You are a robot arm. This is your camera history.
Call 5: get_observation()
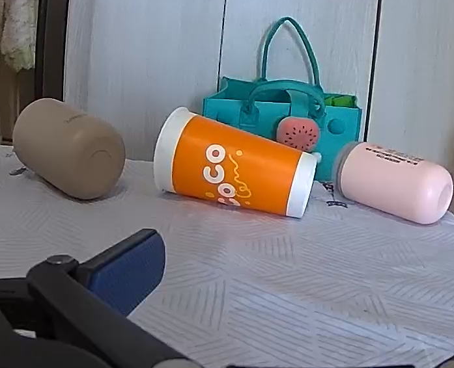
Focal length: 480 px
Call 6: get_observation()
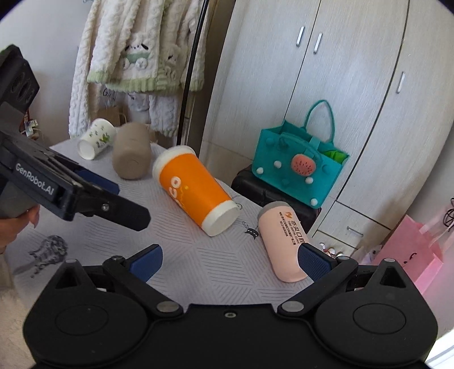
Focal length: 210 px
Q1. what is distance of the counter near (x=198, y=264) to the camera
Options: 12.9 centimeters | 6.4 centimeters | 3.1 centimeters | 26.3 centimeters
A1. 26.3 centimeters

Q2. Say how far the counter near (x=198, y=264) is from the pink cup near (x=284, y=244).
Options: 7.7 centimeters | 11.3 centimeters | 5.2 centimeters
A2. 11.3 centimeters

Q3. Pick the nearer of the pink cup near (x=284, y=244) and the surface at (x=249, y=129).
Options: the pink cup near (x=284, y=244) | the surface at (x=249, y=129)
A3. the pink cup near (x=284, y=244)

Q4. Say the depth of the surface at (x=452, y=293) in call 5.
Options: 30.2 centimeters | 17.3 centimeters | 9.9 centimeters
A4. 30.2 centimeters

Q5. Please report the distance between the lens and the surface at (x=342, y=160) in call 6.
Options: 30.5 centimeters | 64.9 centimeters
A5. 64.9 centimeters

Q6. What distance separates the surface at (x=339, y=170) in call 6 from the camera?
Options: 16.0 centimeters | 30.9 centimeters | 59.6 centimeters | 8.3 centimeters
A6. 59.6 centimeters

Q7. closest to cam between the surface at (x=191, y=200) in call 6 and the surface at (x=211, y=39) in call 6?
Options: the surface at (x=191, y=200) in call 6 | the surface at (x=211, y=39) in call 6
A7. the surface at (x=191, y=200) in call 6

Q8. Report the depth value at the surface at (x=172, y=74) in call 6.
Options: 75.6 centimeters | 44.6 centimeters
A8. 75.6 centimeters

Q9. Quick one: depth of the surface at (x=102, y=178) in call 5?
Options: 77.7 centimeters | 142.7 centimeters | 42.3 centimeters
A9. 42.3 centimeters

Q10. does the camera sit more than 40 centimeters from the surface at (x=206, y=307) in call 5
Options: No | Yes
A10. No

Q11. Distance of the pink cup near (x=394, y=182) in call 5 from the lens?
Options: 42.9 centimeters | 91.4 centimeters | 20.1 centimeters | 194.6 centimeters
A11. 42.9 centimeters

